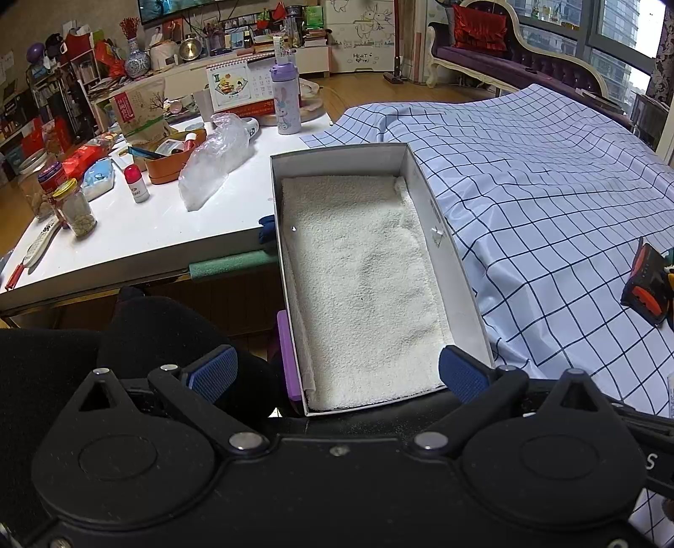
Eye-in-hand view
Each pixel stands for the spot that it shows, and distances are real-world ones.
Query: Based on this photo, what's the distance between the spot at pixel <484, 80> and the spot at pixel <343, 9>? Reply in plain English.
Result: Somewhere around 1377mm.
Query: I wonder if the spot at pixel <208, 245> is further away from the camera than the spot at pixel <464, 318>. Reply YES or NO.
Result: YES.
Query: what is distance of the spot at pixel <490, 164> to the camera
Reply in plain English.
Result: Around 435mm.
Query: How far is the spot at pixel <484, 80> from where the picture was taken? Reply in plain English.
Result: Close to 1537mm.
Query: Please determine how far apart the spot at pixel <268, 21> and the spot at pixel <464, 318> are. Reply in plain English.
Result: The distance is about 3025mm.
